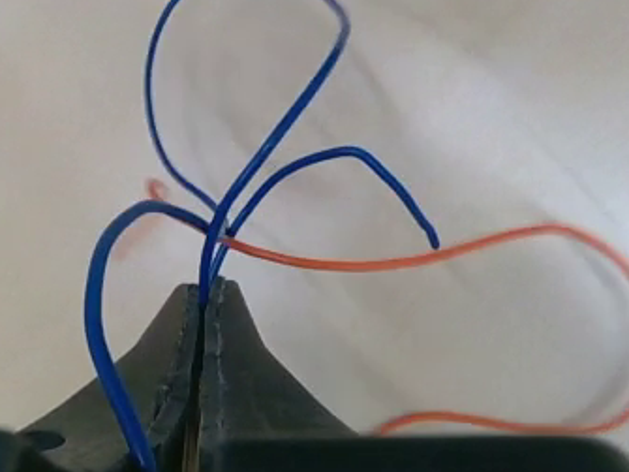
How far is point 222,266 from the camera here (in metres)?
0.212

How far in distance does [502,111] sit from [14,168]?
14.5cm

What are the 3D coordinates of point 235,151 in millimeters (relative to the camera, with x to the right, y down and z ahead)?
(-22, -24, 209)

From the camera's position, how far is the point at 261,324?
21.1cm

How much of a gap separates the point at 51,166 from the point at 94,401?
0.498 feet

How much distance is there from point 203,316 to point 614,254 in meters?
0.116

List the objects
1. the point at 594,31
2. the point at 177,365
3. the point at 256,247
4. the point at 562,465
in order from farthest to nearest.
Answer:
the point at 256,247 > the point at 594,31 > the point at 177,365 > the point at 562,465

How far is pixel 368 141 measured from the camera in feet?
0.659

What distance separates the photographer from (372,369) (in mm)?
206

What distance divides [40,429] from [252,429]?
2.2 cm

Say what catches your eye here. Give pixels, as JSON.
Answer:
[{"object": "blue cable", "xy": [250, 66]}, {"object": "orange cable", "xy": [509, 234]}]

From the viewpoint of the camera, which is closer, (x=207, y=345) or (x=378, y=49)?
(x=207, y=345)

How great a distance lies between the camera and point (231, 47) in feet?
0.677

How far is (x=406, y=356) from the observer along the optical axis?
203 mm

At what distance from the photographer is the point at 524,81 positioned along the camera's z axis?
192mm

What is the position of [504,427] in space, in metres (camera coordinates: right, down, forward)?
(0.048, 0.049, 0.199)

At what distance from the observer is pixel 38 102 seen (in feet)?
0.722

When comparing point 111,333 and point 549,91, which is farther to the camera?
point 111,333
